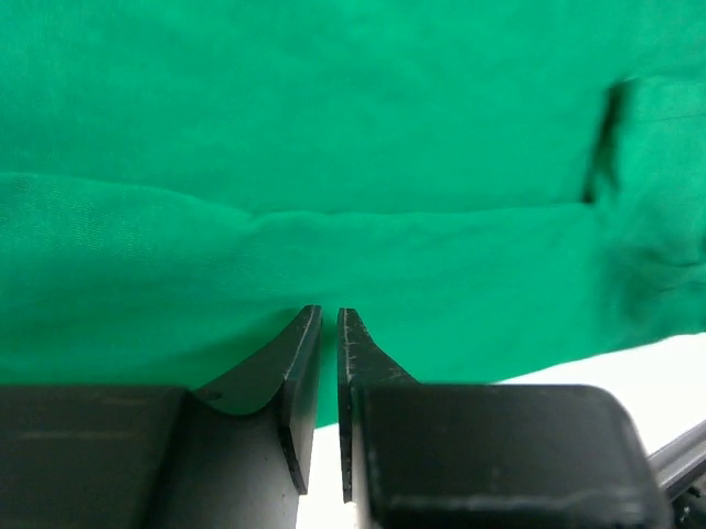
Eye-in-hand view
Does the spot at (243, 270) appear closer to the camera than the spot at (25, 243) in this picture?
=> nope
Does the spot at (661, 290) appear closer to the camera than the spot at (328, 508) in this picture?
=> nope
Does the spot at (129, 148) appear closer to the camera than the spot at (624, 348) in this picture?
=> yep
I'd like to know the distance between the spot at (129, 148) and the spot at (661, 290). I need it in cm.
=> 35.1 cm
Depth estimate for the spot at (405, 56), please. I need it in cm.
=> 16.4 cm
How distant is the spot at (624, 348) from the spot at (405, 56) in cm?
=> 25.8 cm
